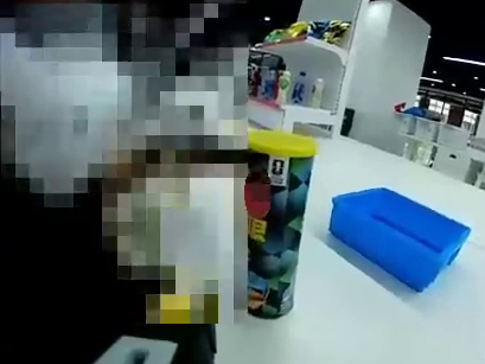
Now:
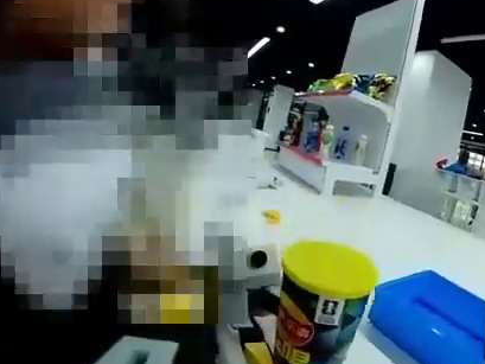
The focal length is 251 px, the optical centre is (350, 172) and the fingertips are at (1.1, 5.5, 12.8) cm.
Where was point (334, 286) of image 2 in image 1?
[284, 148]
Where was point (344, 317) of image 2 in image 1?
[291, 177]
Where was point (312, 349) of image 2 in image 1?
[268, 217]
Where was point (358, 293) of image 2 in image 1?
[301, 152]
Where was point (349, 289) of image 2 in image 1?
[292, 148]
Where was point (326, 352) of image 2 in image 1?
[281, 221]
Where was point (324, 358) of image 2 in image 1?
[280, 229]
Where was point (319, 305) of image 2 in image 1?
[269, 165]
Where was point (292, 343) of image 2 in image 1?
[252, 216]
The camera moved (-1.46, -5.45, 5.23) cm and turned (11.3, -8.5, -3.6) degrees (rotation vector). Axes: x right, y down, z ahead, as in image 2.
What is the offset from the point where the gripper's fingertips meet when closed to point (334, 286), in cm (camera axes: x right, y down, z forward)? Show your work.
Match in image 1: (284, 148)
Lens distortion: too large to triangulate
Depth ≈ 14.1 cm
Right of the camera ≈ -0.9 cm
Down from the camera ≈ 6.9 cm
From the fingertips = (right, down, depth) - fingertips = (-0.9, 6.9, 14.1) - (1.1, 5.5, 12.8) = (-2.0, 1.4, 1.3) cm
Between the fingers? maybe
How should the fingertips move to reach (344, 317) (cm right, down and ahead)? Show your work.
Match in image 1: (291, 177)
Lens distortion: too large to triangulate
Depth ≈ 14.5 cm
Right of the camera ≈ -0.4 cm
Down from the camera ≈ 9.5 cm
From the fingertips = (right, down, depth) - fingertips = (-0.4, 9.5, 14.5) - (1.1, 5.5, 12.8) = (-1.5, 4.0, 1.7) cm
Between the fingers? no
